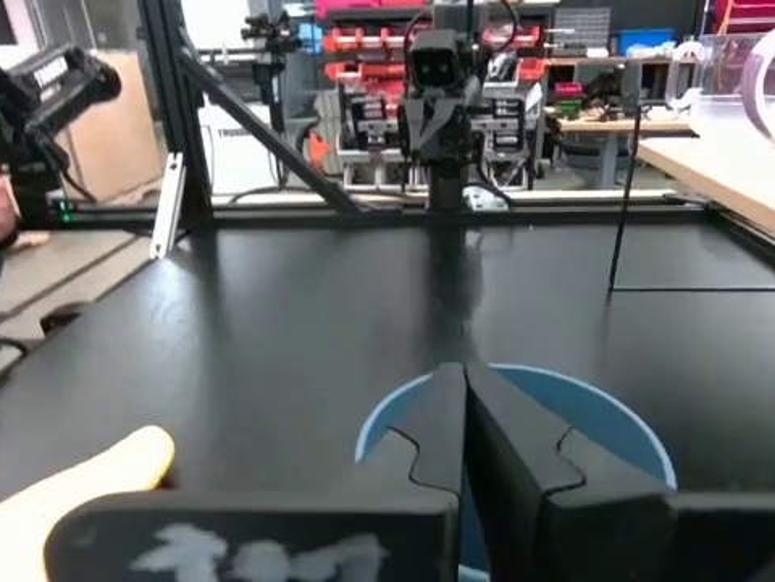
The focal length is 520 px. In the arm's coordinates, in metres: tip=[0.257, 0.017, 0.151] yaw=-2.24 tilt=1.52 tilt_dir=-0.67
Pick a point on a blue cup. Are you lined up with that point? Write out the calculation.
Blue cup: at (591, 411)
Going straight down, the gripper lands: below the picture
Error right in the picture ≈ 0.045 m
Error up in the picture ≈ 0.043 m
Picture right, in the arm's axes = (cos(yaw), sin(yaw)) = (cos(-2.24), sin(-2.24)) = (-0.620, -0.784)
Picture up, in the arm's axes = (-sin(yaw), cos(yaw)) = (0.784, -0.620)
Move = error right · picture right + error up · picture up = 0.045 · (-0.620, -0.784) + 0.043 · (0.784, -0.620) = (0.006, -0.062) m
New position = tip + move = (0.257, 0.017) + (0.006, -0.062) = (0.263, -0.045) m
Length of the move = √(0.006² + (-0.062)²) = 0.062 m
Lined up (within 0.02 m)? 0.062 ≥ 0.02, so no
